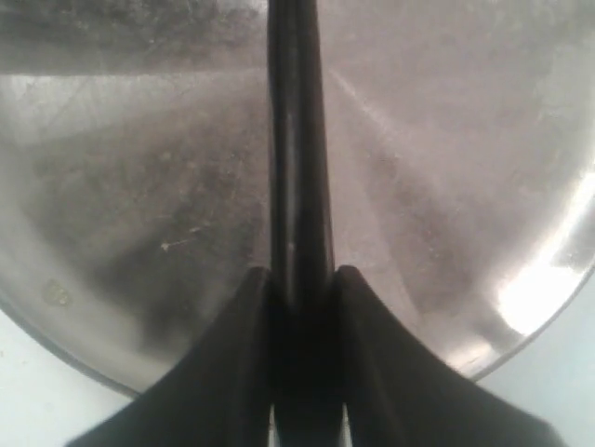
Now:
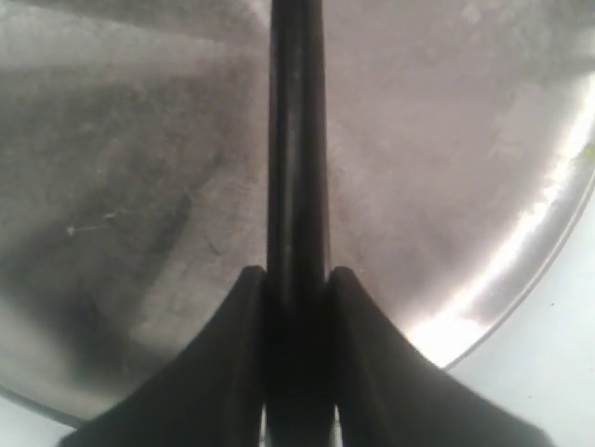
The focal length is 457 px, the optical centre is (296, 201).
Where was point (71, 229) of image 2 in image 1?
[165, 245]
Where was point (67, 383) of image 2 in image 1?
hidden
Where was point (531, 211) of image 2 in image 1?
[591, 169]
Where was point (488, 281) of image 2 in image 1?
[561, 245]
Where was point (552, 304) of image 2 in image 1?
out of view
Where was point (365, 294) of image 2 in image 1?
on the gripper
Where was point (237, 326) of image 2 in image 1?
on the gripper
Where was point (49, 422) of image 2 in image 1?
hidden
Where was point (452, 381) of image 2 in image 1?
on the gripper
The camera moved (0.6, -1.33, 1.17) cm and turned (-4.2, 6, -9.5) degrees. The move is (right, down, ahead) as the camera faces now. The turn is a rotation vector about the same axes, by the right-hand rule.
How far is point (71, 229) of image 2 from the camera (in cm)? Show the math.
In image 1: (165, 245)
Lens distortion: small
With the camera's turn undone = (165, 245) rotated by (4.2, -6, 9.5) degrees = (109, 185)
Disparity in y = 185 - 229 = -44 px
Pixels from centre = 185 - 201 = -16 px
Depth = (focal length × move down - pixels from centre × move ahead) / disparity = (457 × (-1.33) - (-16) × 1.17) / (-44) = (-607.81 - (-18.72)) / (-44) = -589.09 / (-44) = 13.4 cm
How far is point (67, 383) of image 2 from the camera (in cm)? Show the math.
In image 1: hidden, so can't triangulate
Depth by eye ≈ 14.2 cm
